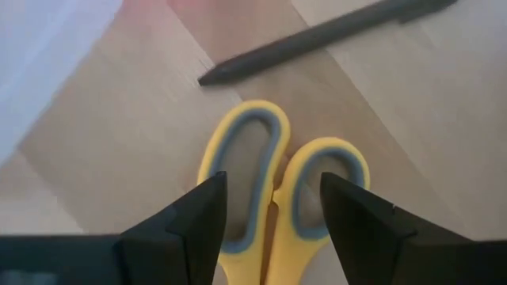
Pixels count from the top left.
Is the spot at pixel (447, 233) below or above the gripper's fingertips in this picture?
Below
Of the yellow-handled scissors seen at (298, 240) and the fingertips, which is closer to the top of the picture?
The fingertips
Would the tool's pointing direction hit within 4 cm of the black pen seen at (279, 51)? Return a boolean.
False
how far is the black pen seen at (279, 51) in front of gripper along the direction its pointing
33 mm
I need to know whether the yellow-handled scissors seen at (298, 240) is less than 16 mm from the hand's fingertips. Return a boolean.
False
